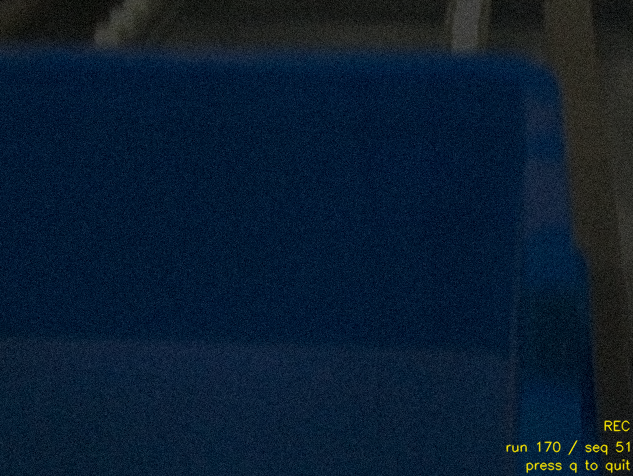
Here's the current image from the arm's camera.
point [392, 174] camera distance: 42.2cm
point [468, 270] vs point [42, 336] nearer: point [468, 270]
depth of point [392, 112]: 40.4cm
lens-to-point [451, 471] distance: 41.6cm
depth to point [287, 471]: 43.5cm
